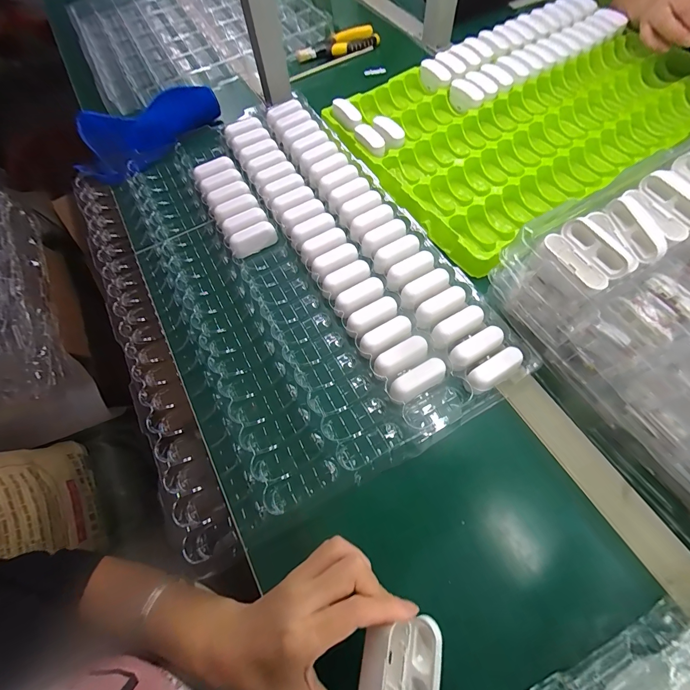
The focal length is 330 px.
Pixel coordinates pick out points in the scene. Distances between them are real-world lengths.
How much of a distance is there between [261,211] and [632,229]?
1.356 ft

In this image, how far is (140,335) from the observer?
0.396 meters

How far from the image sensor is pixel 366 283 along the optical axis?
1.303ft

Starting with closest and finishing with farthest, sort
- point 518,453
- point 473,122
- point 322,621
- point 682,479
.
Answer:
1. point 322,621
2. point 682,479
3. point 518,453
4. point 473,122

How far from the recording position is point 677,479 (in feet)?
0.966

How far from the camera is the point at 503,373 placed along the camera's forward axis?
1.095 feet

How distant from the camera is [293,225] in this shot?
17.50 inches

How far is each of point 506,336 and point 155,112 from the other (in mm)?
674

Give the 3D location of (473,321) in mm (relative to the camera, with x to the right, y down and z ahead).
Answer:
(142, -25, 367)

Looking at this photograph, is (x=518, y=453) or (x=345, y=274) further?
(x=518, y=453)

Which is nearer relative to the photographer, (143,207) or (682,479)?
(682,479)

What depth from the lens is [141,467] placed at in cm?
89.0

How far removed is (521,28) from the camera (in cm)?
57.9

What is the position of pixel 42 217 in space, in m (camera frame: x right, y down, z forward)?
(-1.068, -0.452, 1.174)

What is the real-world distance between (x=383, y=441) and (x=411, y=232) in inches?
10.32

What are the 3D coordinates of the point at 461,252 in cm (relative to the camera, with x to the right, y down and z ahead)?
(14.8, -11.8, 42.4)

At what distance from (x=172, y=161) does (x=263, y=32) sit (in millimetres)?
236

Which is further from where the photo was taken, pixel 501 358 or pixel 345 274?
pixel 345 274

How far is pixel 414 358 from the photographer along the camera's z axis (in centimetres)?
35.4

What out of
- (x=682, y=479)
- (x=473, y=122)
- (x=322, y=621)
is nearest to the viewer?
(x=322, y=621)

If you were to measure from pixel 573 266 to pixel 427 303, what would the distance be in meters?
0.140

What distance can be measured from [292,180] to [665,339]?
1.533ft

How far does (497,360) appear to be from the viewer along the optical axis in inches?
13.50
